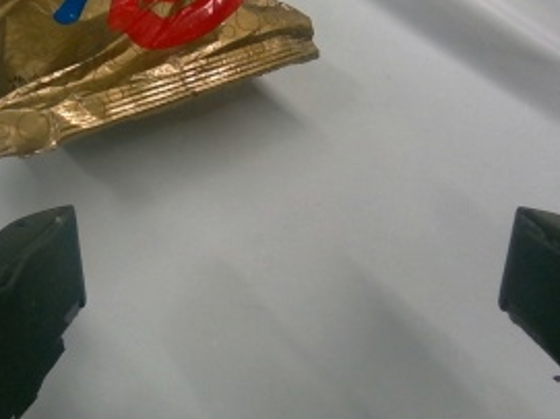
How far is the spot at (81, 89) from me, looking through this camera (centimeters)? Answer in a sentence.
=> The spot at (81, 89) has a depth from the camera of 11cm.
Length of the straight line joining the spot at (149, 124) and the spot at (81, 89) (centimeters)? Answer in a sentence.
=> The distance separating the spot at (149, 124) and the spot at (81, 89) is roughly 4cm.
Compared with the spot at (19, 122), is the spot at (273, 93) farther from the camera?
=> Yes.
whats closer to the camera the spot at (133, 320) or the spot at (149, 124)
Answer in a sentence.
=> When the spot at (133, 320) and the spot at (149, 124) are compared by distance to the camera, the closer is the spot at (133, 320).
